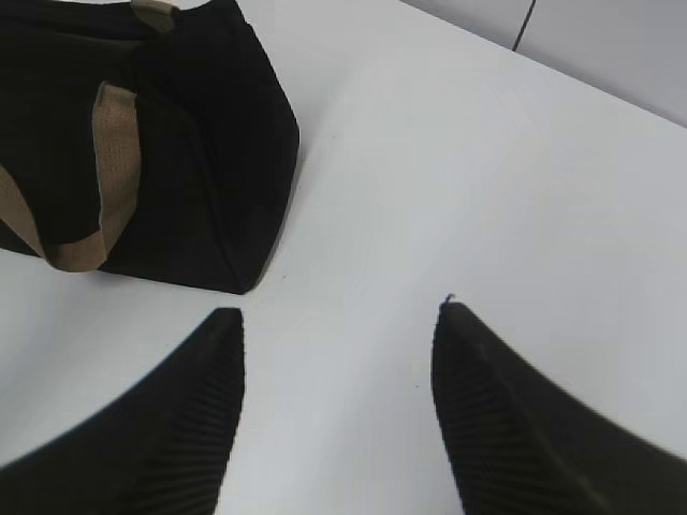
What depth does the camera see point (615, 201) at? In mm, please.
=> 459 mm or so.
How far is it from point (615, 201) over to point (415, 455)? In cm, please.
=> Best guess: 27.3 cm.
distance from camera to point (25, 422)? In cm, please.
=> I'd estimate 40.2 cm.
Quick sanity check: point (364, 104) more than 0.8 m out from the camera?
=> Nope.
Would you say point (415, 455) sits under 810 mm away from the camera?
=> Yep.
